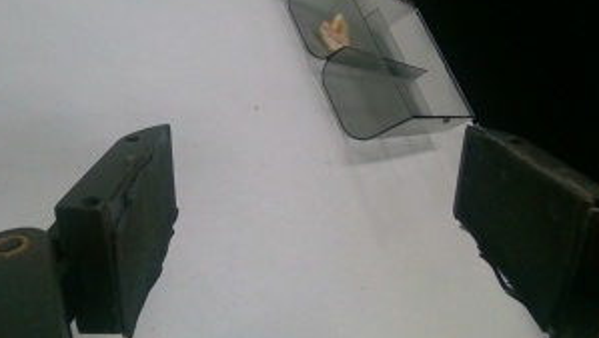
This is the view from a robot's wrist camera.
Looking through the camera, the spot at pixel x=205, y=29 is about 21 centimeters away.
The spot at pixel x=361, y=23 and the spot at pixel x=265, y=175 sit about 13 centimeters from each other.
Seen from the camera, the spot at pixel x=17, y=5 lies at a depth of 14 centimeters.
